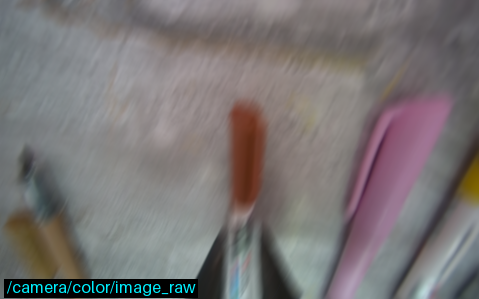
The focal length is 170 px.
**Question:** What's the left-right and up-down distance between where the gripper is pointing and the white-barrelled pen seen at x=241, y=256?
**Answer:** 0.1 cm right, 0.4 cm down.

